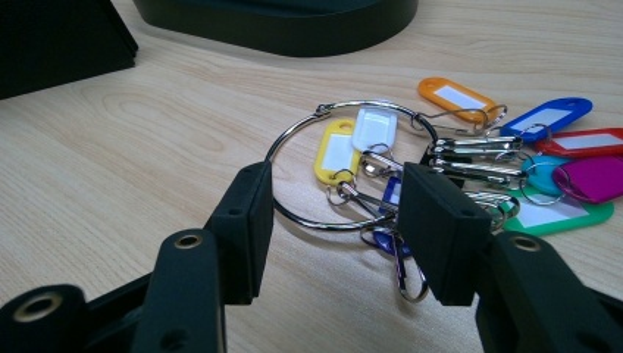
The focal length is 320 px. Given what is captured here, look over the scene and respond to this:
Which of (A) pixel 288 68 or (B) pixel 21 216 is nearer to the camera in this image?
(B) pixel 21 216

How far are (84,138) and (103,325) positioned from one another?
19.2 cm

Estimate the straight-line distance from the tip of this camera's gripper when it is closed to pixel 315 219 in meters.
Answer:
0.038

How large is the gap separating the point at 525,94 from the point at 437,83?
1.90 inches

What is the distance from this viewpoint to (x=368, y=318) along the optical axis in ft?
0.387

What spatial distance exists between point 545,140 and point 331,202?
0.105 meters

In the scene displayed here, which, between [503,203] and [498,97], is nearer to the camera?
[503,203]

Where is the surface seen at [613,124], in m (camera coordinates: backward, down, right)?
(-0.159, -0.026, 0.151)

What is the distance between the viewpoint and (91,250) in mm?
152

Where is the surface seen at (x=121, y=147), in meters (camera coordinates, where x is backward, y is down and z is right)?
(-0.198, -0.018, -0.118)

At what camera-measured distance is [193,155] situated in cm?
18.5

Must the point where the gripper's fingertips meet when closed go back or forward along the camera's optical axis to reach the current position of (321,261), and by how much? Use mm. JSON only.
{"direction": "forward", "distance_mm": 22}

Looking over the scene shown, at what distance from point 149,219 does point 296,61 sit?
5.78 inches

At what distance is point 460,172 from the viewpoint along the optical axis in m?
0.138

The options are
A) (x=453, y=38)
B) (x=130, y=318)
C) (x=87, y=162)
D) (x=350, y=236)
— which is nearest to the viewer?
(x=130, y=318)

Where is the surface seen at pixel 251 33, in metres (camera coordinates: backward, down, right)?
(-0.238, -0.107, -0.044)

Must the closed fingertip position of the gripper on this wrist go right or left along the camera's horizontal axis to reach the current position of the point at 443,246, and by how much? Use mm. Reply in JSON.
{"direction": "right", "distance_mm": 22}

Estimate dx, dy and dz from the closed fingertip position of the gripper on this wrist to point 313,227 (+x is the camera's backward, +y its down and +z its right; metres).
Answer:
(-0.030, 0.016, -0.008)

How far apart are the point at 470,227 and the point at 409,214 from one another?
0.95 inches

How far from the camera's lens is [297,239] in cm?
14.2

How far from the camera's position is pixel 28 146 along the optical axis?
0.211 m

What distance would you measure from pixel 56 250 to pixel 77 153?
7.1cm

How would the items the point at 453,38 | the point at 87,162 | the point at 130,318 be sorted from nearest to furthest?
the point at 130,318
the point at 87,162
the point at 453,38

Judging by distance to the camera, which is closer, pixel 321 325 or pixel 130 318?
pixel 130 318

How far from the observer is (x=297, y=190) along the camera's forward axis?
0.159m

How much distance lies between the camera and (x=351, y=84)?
0.679 feet

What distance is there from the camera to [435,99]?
18.3cm
